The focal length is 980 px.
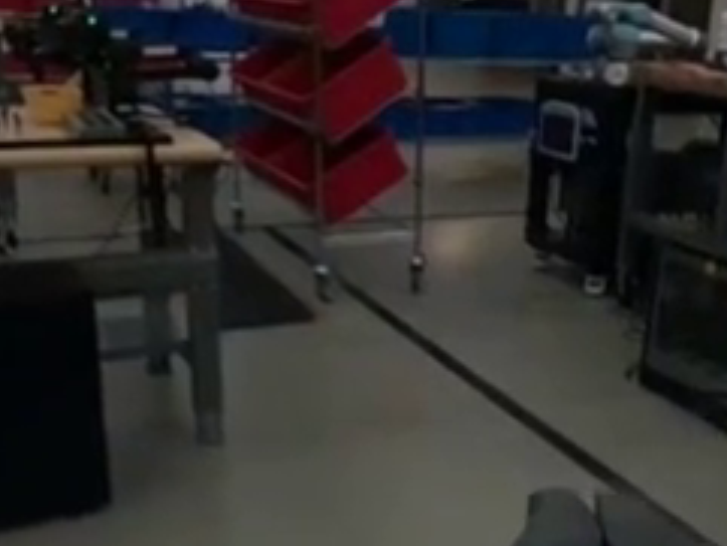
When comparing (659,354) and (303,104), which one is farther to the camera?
(303,104)

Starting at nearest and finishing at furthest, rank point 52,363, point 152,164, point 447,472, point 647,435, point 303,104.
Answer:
1. point 52,363
2. point 152,164
3. point 447,472
4. point 647,435
5. point 303,104

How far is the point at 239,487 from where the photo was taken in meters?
2.53

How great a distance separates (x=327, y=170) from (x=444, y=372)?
3.273 ft

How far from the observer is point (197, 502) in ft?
8.08

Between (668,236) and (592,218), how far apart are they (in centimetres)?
100.8

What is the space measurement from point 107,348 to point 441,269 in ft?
5.83

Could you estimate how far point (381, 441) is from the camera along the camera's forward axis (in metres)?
2.79

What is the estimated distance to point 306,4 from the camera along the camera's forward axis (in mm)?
3757

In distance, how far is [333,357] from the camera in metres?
3.40

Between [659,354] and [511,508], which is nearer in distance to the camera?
[511,508]

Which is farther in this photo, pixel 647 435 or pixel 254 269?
pixel 254 269

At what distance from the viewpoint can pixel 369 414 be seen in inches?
116.84

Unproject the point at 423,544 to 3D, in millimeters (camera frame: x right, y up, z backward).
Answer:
(144, -644, -2272)

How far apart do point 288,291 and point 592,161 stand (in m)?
1.39

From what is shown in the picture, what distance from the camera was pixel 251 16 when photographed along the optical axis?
411.2 cm

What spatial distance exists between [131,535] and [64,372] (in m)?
0.41

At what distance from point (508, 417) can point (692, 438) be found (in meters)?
0.56

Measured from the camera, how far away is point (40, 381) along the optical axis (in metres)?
2.29

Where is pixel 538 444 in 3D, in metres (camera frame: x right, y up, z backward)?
(0.509, -0.498, -2.770)

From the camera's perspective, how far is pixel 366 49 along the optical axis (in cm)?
380.7

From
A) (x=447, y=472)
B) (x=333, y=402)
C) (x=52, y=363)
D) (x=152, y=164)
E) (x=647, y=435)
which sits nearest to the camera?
(x=52, y=363)

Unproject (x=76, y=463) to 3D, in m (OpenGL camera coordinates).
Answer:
(-0.669, -0.453, -2.369)
